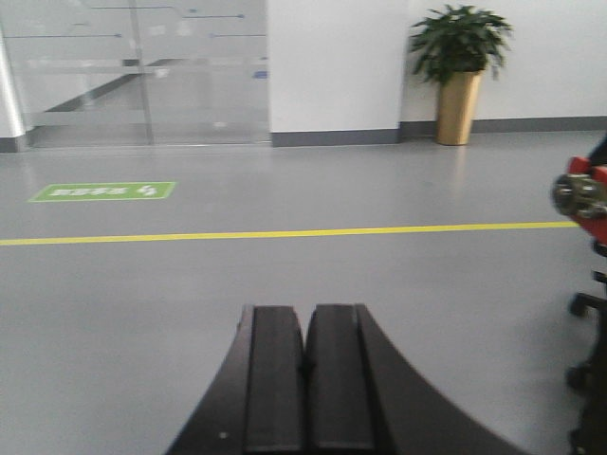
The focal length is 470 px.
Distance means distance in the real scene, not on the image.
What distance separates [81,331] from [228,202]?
109.4 cm

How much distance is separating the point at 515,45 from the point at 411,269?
7.581ft

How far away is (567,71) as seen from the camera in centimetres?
343.4

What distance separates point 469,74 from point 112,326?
2.68 meters

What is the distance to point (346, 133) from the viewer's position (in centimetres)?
340.2

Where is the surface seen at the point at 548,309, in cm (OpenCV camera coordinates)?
(84.1, 33.4, 162.8)

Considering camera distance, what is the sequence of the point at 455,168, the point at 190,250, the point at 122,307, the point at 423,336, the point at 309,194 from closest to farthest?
1. the point at 423,336
2. the point at 122,307
3. the point at 190,250
4. the point at 309,194
5. the point at 455,168

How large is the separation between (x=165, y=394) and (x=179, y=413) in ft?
0.28

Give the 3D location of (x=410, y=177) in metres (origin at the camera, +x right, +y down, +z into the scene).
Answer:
(0.634, -0.205, 2.794)

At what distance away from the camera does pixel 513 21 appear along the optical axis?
329.0 cm

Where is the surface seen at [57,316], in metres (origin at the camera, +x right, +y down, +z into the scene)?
(-0.843, 0.357, 1.627)

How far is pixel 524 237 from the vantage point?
2.09 m

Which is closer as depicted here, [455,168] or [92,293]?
[92,293]

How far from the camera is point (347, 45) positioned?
3.17 m

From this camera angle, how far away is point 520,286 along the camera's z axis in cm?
175.3

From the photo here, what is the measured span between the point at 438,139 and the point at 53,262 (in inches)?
101.88

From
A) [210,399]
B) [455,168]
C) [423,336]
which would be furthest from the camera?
[455,168]

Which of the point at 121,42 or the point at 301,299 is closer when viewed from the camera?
the point at 301,299

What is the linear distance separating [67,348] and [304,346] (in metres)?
1.59

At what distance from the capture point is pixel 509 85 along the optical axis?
3.46 metres

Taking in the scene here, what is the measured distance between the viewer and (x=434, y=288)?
174.8cm

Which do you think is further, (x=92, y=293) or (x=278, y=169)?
(x=278, y=169)

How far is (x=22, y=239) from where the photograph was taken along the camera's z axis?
214.8cm
